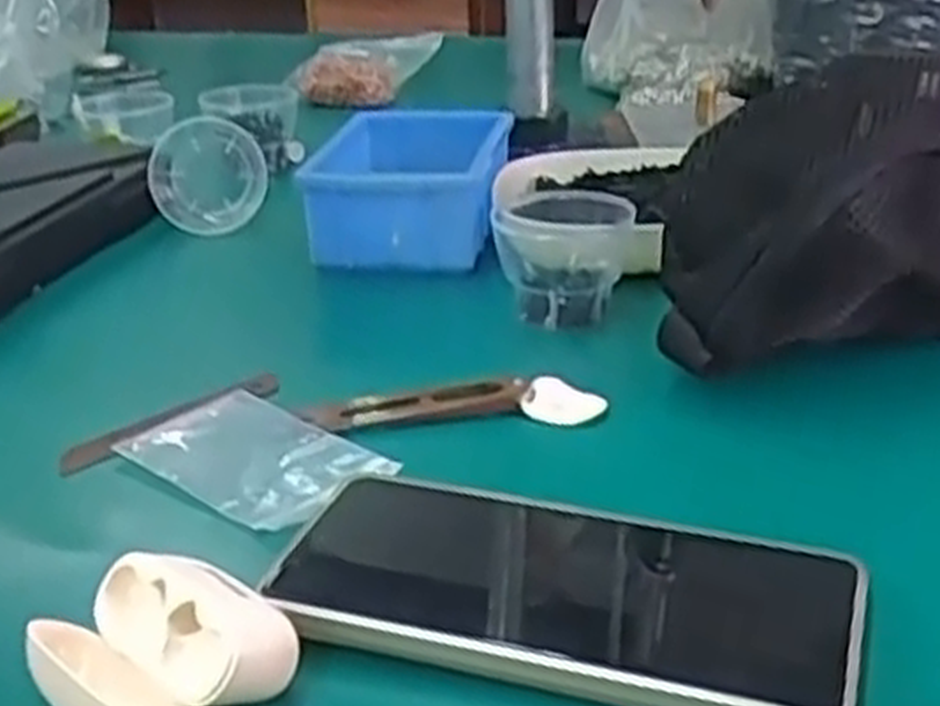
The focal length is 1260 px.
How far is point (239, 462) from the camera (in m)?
0.456
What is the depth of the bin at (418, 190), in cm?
68.2
